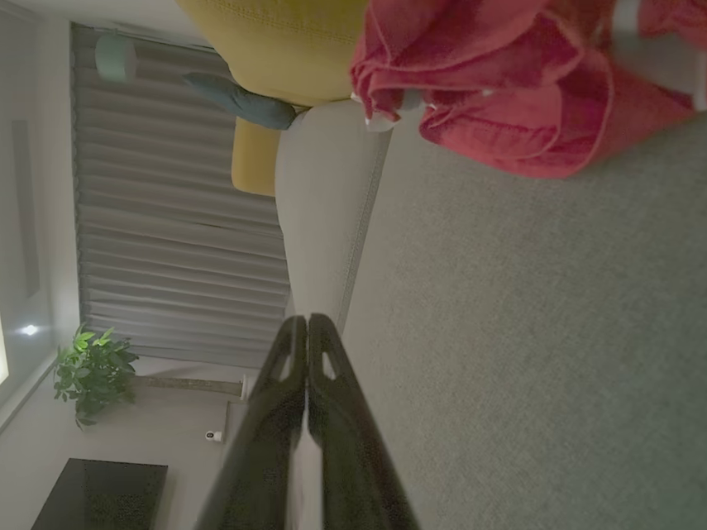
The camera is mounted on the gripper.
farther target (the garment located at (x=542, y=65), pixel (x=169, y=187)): Pixel (x=169, y=187)
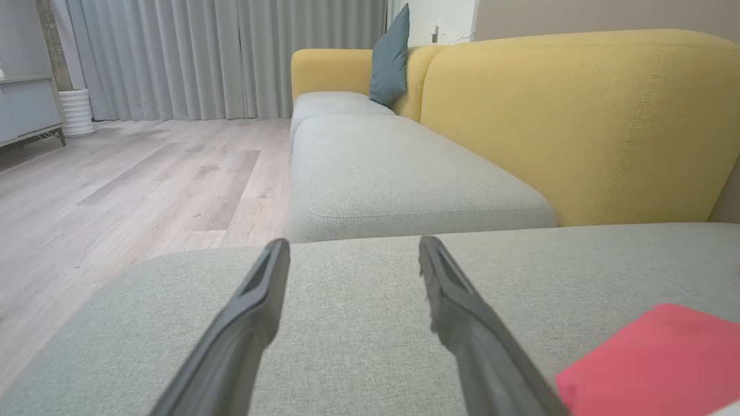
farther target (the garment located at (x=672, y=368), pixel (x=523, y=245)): Pixel (x=523, y=245)
